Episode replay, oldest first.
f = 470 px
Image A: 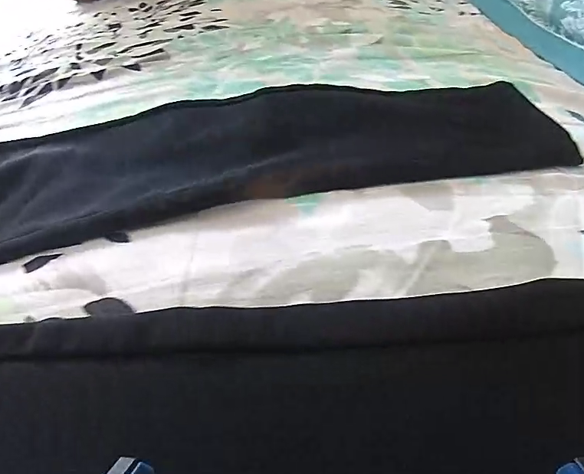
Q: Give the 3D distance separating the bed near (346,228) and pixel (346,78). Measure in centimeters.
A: 23.0 centimeters
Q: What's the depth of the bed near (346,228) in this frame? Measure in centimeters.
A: 23.9 centimeters
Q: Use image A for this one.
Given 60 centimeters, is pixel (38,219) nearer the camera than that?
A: yes
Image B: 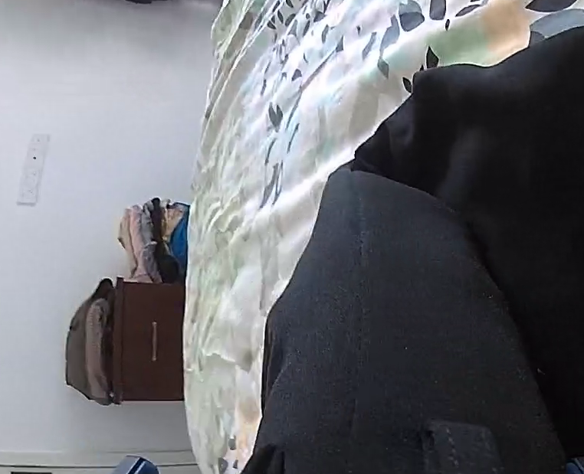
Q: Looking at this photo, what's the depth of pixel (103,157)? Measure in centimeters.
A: 208.7 centimeters
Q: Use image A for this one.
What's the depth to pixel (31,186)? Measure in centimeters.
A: 32.2 centimeters
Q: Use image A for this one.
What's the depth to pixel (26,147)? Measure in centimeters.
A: 37.3 centimeters
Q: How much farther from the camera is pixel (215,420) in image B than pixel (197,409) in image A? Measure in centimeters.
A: 37.0 centimeters
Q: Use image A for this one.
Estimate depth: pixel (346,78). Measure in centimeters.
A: 41.8 centimeters
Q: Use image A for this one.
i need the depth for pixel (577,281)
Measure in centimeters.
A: 18.2 centimeters
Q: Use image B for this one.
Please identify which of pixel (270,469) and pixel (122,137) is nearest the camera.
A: pixel (270,469)
